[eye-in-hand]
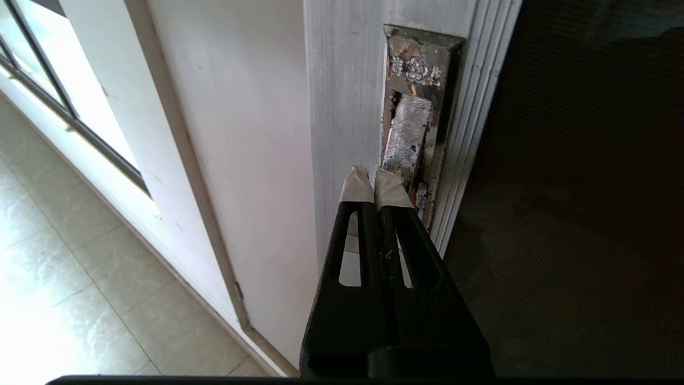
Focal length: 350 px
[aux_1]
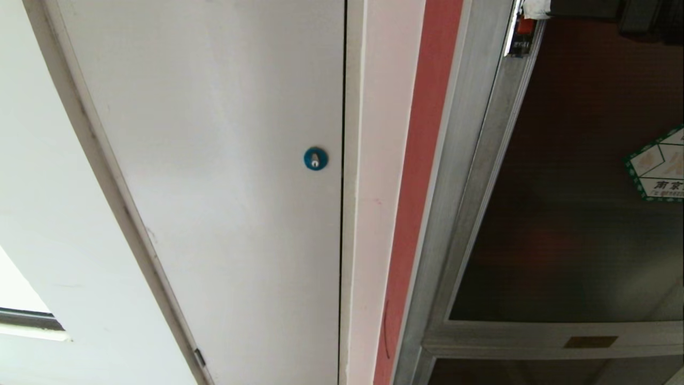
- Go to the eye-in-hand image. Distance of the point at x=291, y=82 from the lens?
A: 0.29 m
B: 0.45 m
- B: 0.45 m
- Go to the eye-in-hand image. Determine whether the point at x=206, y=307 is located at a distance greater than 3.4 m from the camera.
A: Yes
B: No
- B: No
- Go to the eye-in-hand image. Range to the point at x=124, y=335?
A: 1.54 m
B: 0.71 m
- A: 1.54 m
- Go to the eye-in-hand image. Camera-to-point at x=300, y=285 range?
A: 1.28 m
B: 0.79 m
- B: 0.79 m
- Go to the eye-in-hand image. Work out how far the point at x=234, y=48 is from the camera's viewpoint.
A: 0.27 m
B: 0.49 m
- B: 0.49 m
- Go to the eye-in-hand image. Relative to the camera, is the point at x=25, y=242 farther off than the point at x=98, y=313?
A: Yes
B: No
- A: Yes
